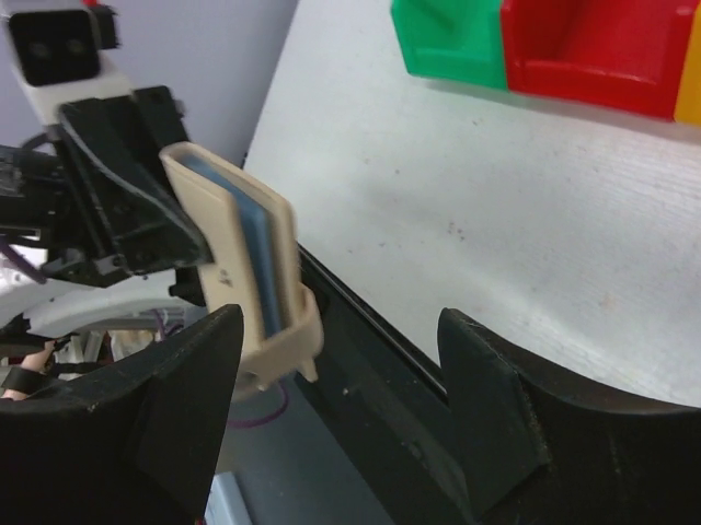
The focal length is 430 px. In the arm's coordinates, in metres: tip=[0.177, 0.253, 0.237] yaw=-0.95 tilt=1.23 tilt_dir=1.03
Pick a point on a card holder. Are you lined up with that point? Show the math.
Card holder: pixel (268, 358)
Spot straight below the gripper: (592, 326)
Error right in the image ≈ -0.055 m
Error up in the image ≈ -0.017 m
Image right, in the arm's axes = (cos(yaw), sin(yaw)) = (cos(-0.95), sin(-0.95)) = (0.582, -0.813)
Image up, in the arm's axes = (-sin(yaw), cos(yaw)) = (0.813, 0.582)
Move = error right * image right + error up * image up = -0.055 * (0.582, -0.813) + (-0.017) * (0.813, 0.582) = (-0.046, 0.035) m
New position = tip + move = (0.177, 0.253) + (-0.046, 0.035) = (0.131, 0.288) m
Length of the move = sqrt((-0.046)^2 + 0.035^2) = 0.058 m
Lined up (within 0.02 m)? 0.058 >= 0.02, so no
